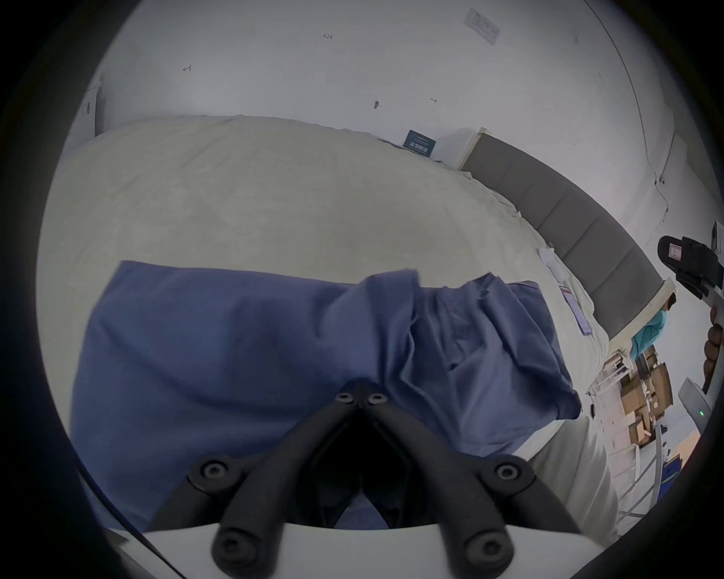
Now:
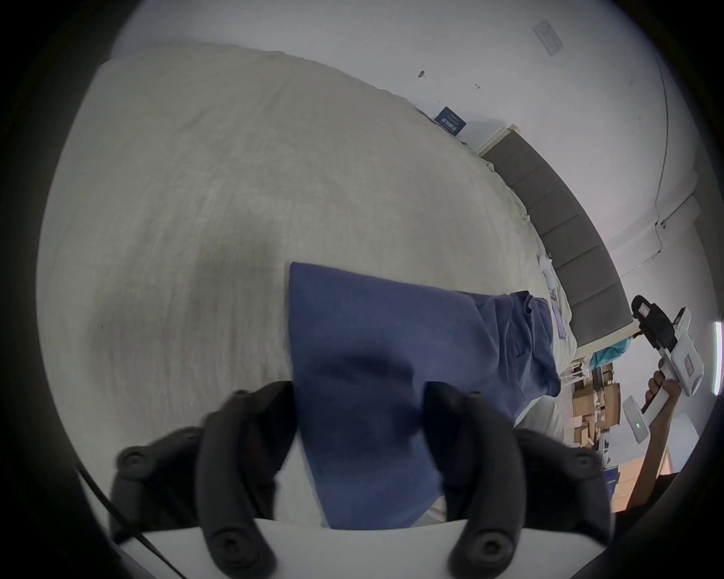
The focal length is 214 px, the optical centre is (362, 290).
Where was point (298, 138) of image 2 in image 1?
[195, 181]
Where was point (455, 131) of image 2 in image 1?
[427, 152]
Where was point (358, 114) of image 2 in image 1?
[279, 149]
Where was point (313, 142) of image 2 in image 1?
[208, 180]
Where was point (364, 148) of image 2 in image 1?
[263, 174]
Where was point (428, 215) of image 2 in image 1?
[323, 215]
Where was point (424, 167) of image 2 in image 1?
[344, 177]
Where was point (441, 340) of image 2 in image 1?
[265, 341]
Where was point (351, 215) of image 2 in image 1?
[207, 228]
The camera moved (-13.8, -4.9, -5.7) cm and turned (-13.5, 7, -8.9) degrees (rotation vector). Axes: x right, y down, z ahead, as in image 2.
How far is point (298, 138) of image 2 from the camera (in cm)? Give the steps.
Match in image 1: (195, 181)
Lens distortion: too large to triangulate
Depth by eye ≈ 18.6 cm
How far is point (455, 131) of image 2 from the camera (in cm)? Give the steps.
Match in image 1: (427, 152)
Lens distortion: too large to triangulate
Depth by eye ≈ 92.1 cm
